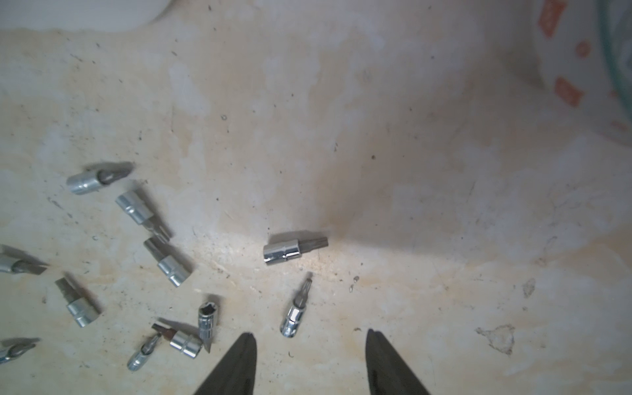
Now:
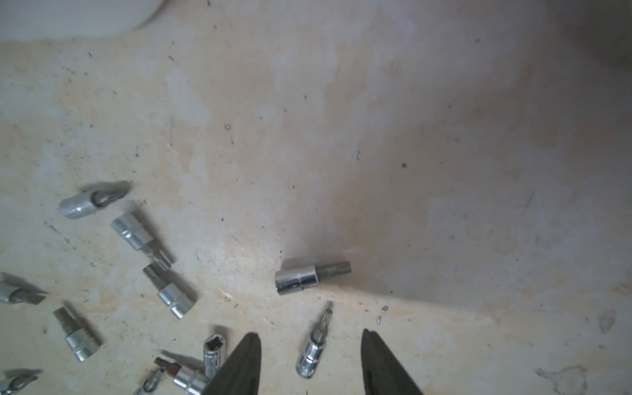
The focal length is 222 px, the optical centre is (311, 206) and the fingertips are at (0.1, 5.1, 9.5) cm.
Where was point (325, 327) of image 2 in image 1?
[306, 294]
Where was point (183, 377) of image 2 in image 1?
[178, 340]
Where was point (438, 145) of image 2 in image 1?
[401, 141]
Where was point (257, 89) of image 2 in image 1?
[250, 86]
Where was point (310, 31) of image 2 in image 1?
[297, 39]
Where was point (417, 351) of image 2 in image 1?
[382, 315]
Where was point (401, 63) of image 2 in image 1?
[372, 72]
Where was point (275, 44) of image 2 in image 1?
[267, 48]
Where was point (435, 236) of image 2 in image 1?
[398, 217]
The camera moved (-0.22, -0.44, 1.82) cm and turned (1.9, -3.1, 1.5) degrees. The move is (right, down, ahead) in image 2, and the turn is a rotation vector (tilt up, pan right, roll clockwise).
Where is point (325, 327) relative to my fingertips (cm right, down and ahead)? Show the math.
In image 1: (306, 294)
Lens distortion: small
Without the rotation = (306, 294) rotated by (-1.9, 3.1, -1.5) degrees = (320, 303)
Parallax in y = 303 − 327 = -24 px
Pixels from centre = 303 − 206 = 97 px
Depth = (focal length × move down − pixels from centre × move ahead) ÷ parallax = (222 × (-0.44) − 97 × 1.82) ÷ (-24) = (-97.68 − 176.54) ÷ (-24) = -274.22 ÷ (-24) = 11.4 cm
Right of the camera ≈ 0.7 cm
Down from the camera ≈ 5.8 cm
From the fingertips = (right, down, depth) − fingertips = (0.7, 5.8, 11.4) − (0.1, 5.1, 9.5) = (0.6, 0.7, 1.9) cm
If I closed now, would that point be between the fingertips? maybe
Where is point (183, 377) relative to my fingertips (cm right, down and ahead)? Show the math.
In image 1: (178, 340)
Lens distortion: small
Without the rotation = (178, 340) rotated by (-1.9, 3.1, -1.5) degrees = (195, 349)
Parallax in y = 349 − 377 = -28 px
Pixels from centre = 349 − 206 = 143 px
Depth = (focal length × move down − pixels from centre × move ahead) ÷ parallax = (222 × (-0.44) − 143 × 1.82) ÷ (-28) = (-97.68 − 260.26) ÷ (-28) = -357.94 ÷ (-28) = 12.8 cm
Right of the camera ≈ -7.5 cm
Down from the camera ≈ 9.2 cm
From the fingertips = (right, down, depth) − fingertips = (-7.5, 9.2, 12.8) − (0.1, 5.1, 9.5) = (-7.6, 4.1, 3.3) cm
If I closed now, would that point be between the fingertips? no
